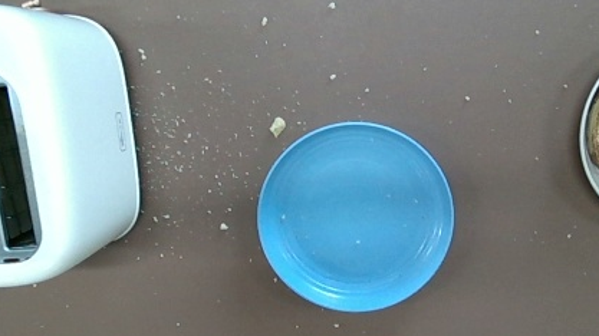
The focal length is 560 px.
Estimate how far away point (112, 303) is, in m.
0.62
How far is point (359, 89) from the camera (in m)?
0.56
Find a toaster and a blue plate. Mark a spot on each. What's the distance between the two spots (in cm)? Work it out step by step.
Toaster: at (32, 79), depth ≈ 41.4 cm
Blue plate: at (354, 208), depth ≈ 58.1 cm
Gap in the image plane ≈ 27.2 cm
Depth gap = 58.1 - 41.4 = 16.7 cm
Straight-line distance = √(gap in the image plane² + depth gap²) = √(27.2² + 16.7²) = 31.9 cm
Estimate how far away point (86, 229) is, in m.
0.47
